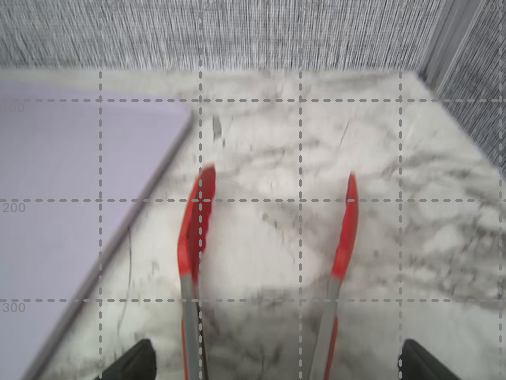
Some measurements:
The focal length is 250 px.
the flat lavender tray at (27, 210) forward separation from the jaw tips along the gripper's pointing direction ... 12.1 cm.
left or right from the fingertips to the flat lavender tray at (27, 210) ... Left.
